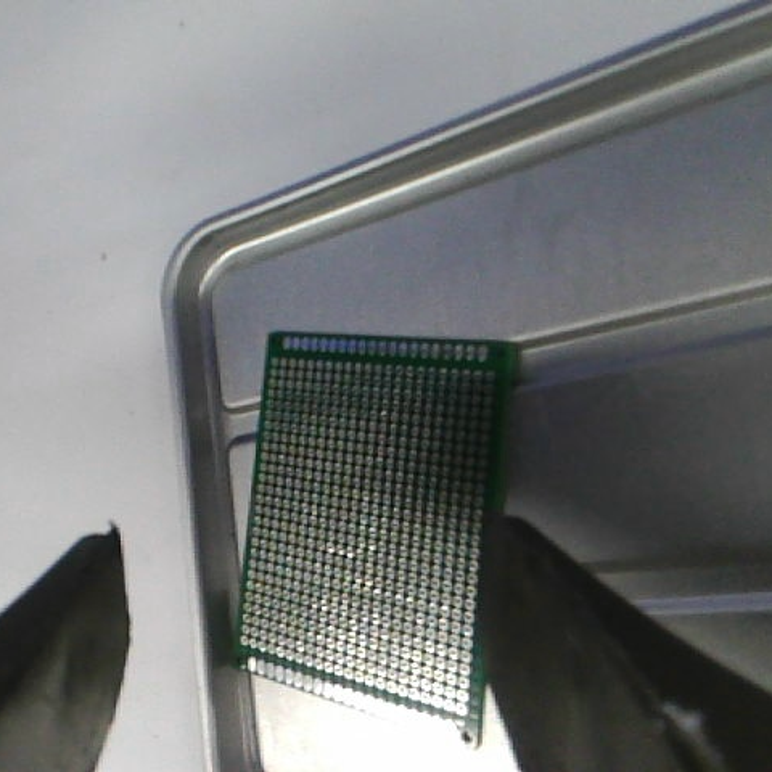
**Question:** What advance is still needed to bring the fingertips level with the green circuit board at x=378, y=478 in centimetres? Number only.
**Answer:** 5.5

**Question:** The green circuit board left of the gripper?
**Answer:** nope

